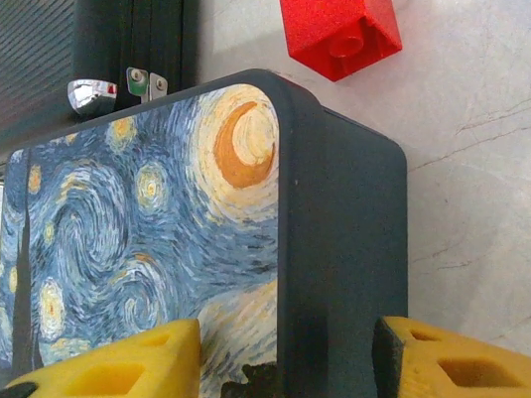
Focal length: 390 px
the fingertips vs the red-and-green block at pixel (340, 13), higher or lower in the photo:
lower
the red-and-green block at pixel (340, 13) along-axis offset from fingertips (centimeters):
7.5
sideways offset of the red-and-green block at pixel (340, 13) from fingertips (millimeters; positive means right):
17
